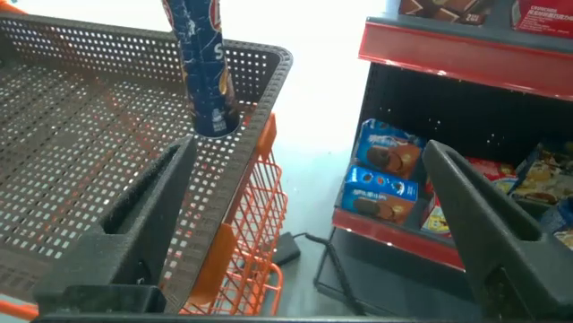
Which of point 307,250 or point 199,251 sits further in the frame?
point 307,250

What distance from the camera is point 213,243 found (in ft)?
0.766

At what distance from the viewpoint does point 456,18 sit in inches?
12.28

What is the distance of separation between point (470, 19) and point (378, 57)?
101mm

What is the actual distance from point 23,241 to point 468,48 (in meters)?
0.517

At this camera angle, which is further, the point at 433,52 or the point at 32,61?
the point at 32,61

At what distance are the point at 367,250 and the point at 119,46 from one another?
89.5 cm

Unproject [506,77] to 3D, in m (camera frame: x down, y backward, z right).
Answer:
(-0.092, -0.305, 0.233)

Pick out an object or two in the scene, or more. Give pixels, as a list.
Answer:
- cart basket [89,134]

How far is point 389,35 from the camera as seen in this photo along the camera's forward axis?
1.061 feet

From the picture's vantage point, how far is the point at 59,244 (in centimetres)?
30.7

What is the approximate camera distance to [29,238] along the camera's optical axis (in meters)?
0.311

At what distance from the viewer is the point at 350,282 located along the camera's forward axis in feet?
3.049

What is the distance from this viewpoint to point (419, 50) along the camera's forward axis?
1.050 ft

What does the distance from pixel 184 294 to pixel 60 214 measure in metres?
0.227

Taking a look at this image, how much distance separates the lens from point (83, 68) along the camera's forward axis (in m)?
0.479

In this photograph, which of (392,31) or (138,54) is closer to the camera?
(392,31)

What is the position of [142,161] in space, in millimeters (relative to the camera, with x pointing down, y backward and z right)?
(-4, -374, -184)
